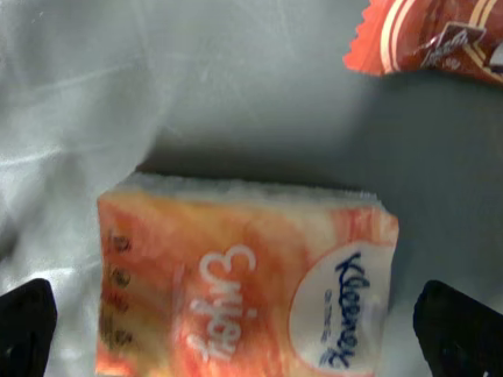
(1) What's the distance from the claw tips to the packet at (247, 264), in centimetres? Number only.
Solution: 1.5
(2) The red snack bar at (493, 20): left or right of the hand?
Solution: right
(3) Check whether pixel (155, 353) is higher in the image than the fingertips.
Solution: no
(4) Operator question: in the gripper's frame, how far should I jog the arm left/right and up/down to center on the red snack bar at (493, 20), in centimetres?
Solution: right 5.5 / up 6.6
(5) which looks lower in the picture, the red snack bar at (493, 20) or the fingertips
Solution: the fingertips
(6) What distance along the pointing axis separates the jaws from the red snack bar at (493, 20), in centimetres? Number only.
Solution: 1.3
